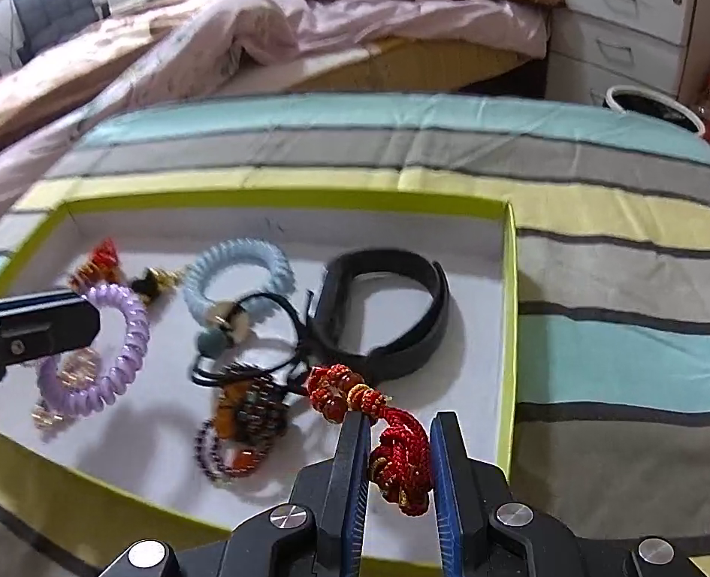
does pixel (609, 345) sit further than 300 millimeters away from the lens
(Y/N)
N
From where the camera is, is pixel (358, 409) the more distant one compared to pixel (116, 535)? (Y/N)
N
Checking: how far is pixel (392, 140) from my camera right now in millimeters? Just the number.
299
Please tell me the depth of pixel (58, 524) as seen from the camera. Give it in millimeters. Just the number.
145
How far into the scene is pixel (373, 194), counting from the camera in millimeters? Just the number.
208
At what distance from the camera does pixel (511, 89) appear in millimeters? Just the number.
1160
